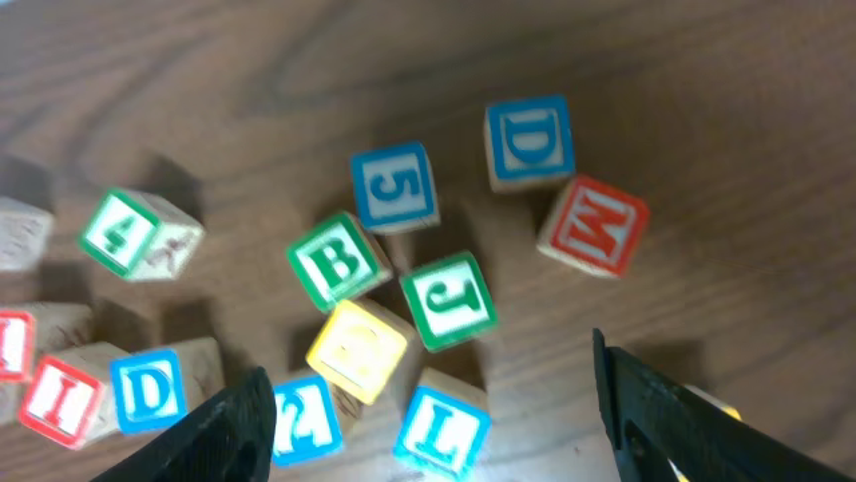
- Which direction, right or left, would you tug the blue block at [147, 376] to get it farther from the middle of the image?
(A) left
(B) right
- A
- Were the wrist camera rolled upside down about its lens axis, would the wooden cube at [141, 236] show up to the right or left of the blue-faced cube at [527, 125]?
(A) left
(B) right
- B
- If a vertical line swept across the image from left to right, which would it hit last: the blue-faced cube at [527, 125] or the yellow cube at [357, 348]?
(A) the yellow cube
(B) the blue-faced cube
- B
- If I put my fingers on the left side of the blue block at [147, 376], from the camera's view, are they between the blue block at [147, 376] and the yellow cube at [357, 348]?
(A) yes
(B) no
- B
